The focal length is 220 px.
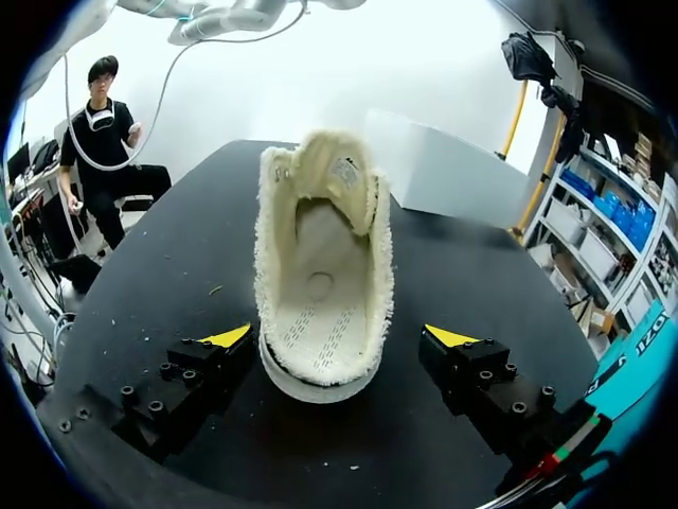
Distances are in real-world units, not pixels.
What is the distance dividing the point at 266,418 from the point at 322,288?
0.339 ft

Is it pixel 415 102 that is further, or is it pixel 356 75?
pixel 415 102

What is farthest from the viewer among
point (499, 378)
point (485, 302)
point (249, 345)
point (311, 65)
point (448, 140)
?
point (311, 65)

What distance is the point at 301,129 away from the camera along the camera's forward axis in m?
1.241

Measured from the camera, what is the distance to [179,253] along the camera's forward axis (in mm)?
177

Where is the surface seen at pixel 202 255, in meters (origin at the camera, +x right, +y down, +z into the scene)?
(-0.131, 0.003, 0.184)

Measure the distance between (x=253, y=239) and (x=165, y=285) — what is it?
0.334 ft

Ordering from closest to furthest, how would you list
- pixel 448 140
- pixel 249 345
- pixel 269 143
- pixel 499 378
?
1. pixel 499 378
2. pixel 249 345
3. pixel 448 140
4. pixel 269 143

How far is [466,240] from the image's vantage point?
0.315m

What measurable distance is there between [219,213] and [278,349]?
213 millimetres

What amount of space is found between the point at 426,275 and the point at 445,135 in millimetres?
217

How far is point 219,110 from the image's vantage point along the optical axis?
3.347ft

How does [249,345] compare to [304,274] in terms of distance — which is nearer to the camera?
[249,345]

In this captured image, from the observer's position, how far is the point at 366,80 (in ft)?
3.515

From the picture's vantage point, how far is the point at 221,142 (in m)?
1.158

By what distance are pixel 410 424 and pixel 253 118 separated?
1.488 metres

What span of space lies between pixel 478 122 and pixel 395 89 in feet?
2.189

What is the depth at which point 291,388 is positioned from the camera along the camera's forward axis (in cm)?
10.0

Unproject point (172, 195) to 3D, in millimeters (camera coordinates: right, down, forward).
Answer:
(-254, -85, 259)

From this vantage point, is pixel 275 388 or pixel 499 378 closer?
pixel 499 378

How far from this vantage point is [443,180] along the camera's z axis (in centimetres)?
32.7

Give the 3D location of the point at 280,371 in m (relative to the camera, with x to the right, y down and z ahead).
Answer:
(-0.030, 0.059, 0.096)

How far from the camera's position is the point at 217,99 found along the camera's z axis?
3.182 ft
